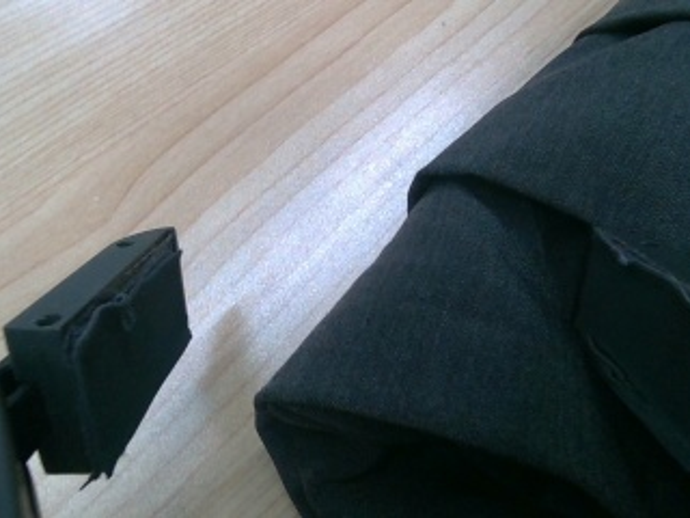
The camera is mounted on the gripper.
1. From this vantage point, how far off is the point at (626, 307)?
78 mm
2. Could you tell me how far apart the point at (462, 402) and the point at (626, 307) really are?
32 mm
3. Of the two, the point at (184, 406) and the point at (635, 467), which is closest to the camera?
the point at (635, 467)
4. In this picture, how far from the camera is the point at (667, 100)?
93 mm
